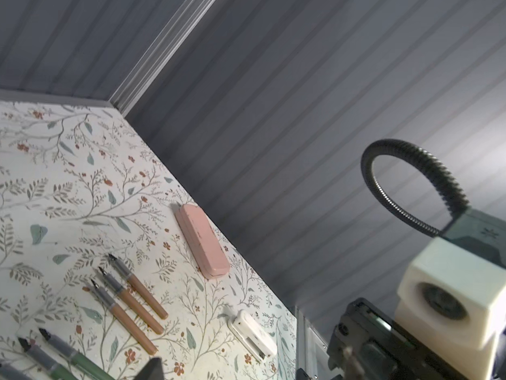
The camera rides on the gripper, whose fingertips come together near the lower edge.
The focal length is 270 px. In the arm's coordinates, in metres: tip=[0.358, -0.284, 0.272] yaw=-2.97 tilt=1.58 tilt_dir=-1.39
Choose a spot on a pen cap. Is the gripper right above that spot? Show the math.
Pen cap: pixel (13, 375)
Where the gripper would land: below the picture
Error right in the picture ≈ -0.049 m
Error up in the picture ≈ 0.092 m
Picture right, in the arm's axes = (cos(yaw), sin(yaw)) = (cos(-2.97), sin(-2.97)) = (-0.985, -0.171)
Picture up, in the arm's axes = (-sin(yaw), cos(yaw)) = (0.171, -0.985)
Move = error right · picture right + error up · picture up = -0.049 · (-0.985, -0.171) + 0.092 · (0.171, -0.985) = (0.064, -0.082) m
Target = tip + move = (0.358, -0.284) + (0.064, -0.082) = (0.422, -0.366) m
Distance to move = √(0.064² + (-0.082)²) = 0.104 m
Lined up (within 0.02 m)? 0.104 ≥ 0.02, so no
